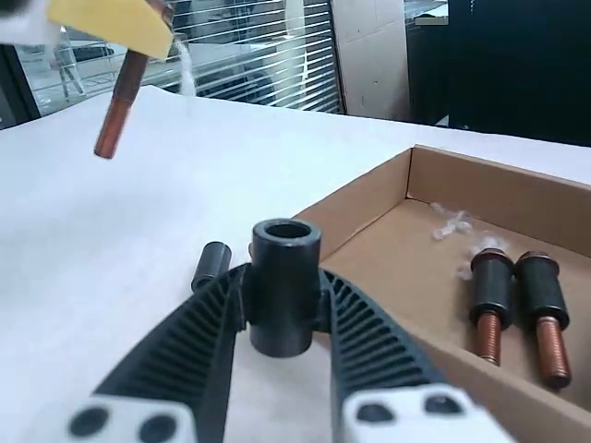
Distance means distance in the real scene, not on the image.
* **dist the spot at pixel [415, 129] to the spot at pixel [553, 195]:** 0.245 m.
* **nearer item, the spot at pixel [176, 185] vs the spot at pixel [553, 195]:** The spot at pixel [553, 195].
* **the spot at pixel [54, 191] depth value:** 0.378 m.
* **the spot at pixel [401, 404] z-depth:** 0.076 m.
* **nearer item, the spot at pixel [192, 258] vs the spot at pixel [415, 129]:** The spot at pixel [192, 258].
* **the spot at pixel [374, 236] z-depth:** 0.274 m.
